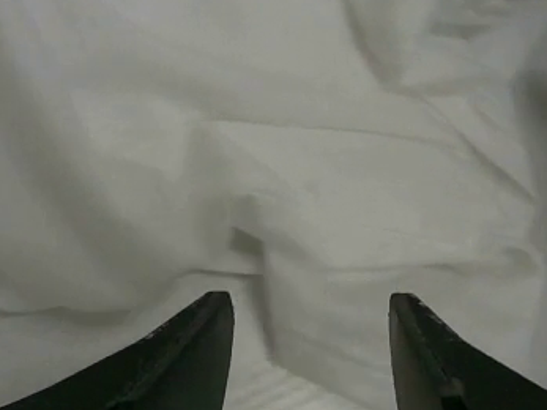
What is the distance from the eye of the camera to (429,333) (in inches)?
4.27

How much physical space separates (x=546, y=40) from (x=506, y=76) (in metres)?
0.026

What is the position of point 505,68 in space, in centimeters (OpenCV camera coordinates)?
(9.0, -5.3, 23.4)

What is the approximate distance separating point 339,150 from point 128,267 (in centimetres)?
7.9

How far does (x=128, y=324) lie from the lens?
185 millimetres

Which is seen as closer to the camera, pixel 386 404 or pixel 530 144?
pixel 386 404

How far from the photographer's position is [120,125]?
0.615 feet

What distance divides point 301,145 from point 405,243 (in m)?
0.051

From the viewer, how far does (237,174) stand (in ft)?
0.649

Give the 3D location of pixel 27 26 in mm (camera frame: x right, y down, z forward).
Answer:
(-69, -50, 181)

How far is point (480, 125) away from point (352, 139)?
0.179ft

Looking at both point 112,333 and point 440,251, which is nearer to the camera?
point 112,333

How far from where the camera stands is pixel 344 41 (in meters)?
0.212

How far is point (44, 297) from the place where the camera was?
0.178 meters

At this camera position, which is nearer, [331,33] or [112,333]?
[112,333]

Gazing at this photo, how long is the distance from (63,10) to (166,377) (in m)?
0.128

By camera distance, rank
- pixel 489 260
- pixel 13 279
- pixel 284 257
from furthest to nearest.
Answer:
pixel 489 260 → pixel 284 257 → pixel 13 279

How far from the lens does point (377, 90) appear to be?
215 millimetres

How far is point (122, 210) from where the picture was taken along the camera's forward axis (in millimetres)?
186

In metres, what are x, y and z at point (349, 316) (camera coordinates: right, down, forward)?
(0.026, 0.038, 0.207)

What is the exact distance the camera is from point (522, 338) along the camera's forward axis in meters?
0.231

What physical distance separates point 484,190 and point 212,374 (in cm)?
14.0

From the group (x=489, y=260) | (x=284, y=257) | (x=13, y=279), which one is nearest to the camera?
(x=13, y=279)
